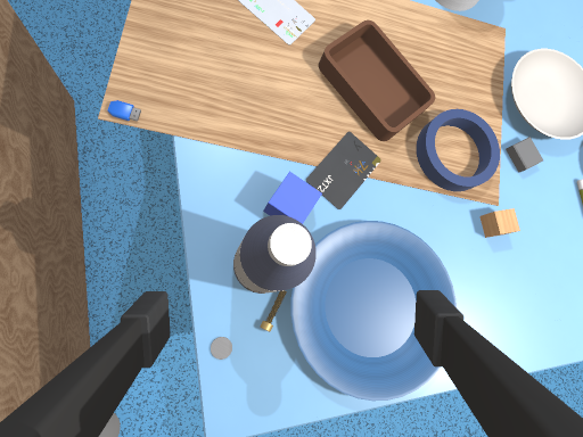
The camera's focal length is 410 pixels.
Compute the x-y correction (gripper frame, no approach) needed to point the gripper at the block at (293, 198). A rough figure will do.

Jog 2 mm to the right and 2 mm up.

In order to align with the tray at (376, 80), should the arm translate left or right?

Easy: right.

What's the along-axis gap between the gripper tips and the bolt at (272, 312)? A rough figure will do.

Around 268 mm to go.

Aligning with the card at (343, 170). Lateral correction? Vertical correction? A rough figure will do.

It needs 61 mm to the right and 27 mm up.

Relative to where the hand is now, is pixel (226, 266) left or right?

Confirmed: left.

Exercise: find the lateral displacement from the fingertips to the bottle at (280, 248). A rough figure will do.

Probably 8 mm to the left.

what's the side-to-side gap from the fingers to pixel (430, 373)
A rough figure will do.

Looks like 150 mm to the right.

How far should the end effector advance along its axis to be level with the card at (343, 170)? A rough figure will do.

Close to 352 mm.

